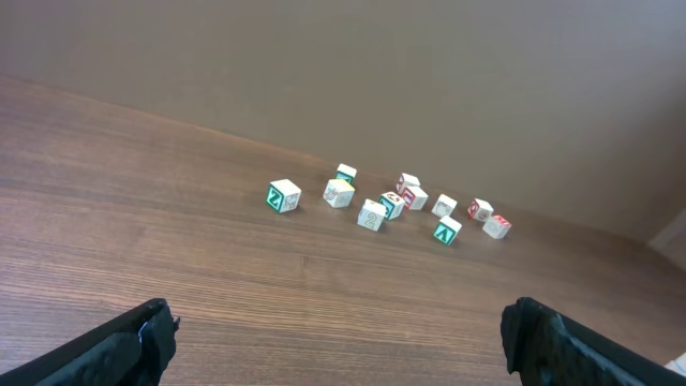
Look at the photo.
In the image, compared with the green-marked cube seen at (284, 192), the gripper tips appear lower.
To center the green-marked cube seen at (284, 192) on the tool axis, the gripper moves 0.07 m left and 0.12 m down.
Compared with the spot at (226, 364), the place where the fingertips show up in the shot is higher.
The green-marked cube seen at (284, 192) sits 0.35 m from the gripper's fingertips.
